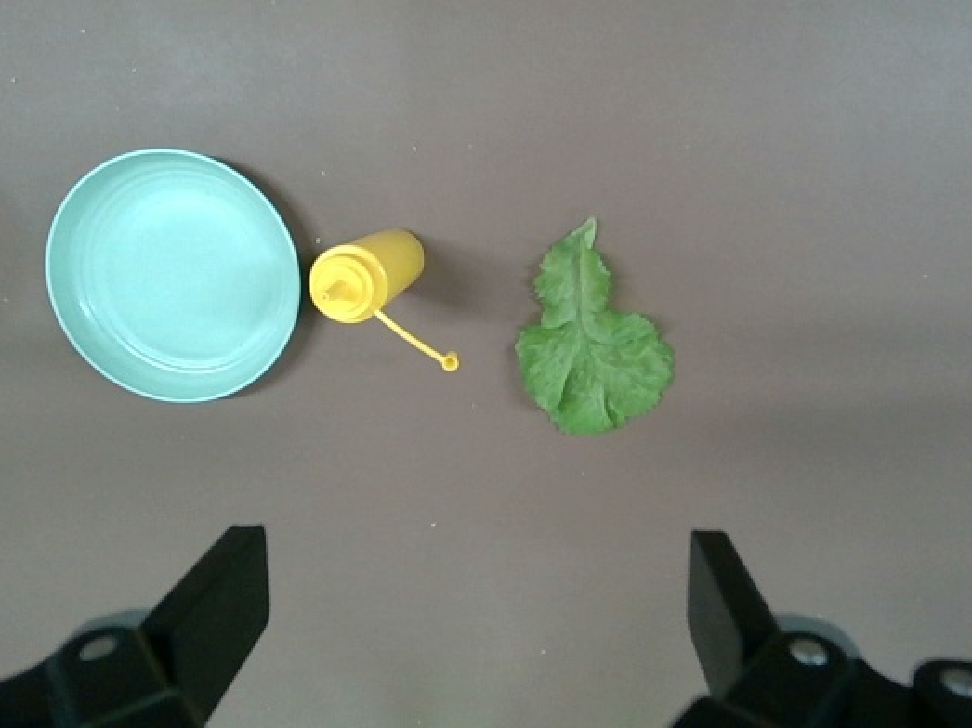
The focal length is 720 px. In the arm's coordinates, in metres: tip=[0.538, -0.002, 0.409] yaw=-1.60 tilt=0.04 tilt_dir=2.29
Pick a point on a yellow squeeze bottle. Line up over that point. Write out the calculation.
Yellow squeeze bottle: pixel (361, 273)
Where the gripper would land: (529, 286)
Offset right in the picture ≈ -0.094 m
Offset up in the picture ≈ 0.030 m
Picture right, in the arm's axes = (cos(yaw), sin(yaw)) = (cos(-1.60), sin(-1.60)) = (-0.029, -1.000)
Picture up, in the arm's axes = (-sin(yaw), cos(yaw)) = (1.000, -0.029)
Move = offset right × picture right + offset up × picture up = -0.094 × (-0.029, -1.000) + 0.030 × (1.000, -0.029) = (0.033, 0.093) m
Target = tip + move = (0.538, -0.002) + (0.033, 0.093) = (0.571, 0.091) m
Length of the move = √(0.033² + 0.093²) = 0.099 m
Lined up already (within 0.02 m)? 0.099 ≥ 0.02, so no
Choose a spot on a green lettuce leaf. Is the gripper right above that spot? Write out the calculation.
Green lettuce leaf: pixel (595, 364)
Where the gripper would land: (529, 286)
Offset right in the picture ≈ 0.051 m
Offset up in the picture ≈ -0.061 m
Picture right, in the arm's axes = (cos(yaw), sin(yaw)) = (cos(-1.60), sin(-1.60)) = (-0.029, -1.000)
Picture up, in the arm's axes = (-sin(yaw), cos(yaw)) = (1.000, -0.029)
Move = offset right × picture right + offset up × picture up = 0.051 × (-0.029, -1.000) + (-0.061) × (1.000, -0.029) = (-0.062, -0.049) m
Target = tip + move = (0.538, -0.002) + (-0.062, -0.049) = (0.476, -0.051) m
Length of the move = √((-0.062)² + (-0.049)²) = 0.079 m
Lined up (within 0.02 m)? 0.079 ≥ 0.02, so no
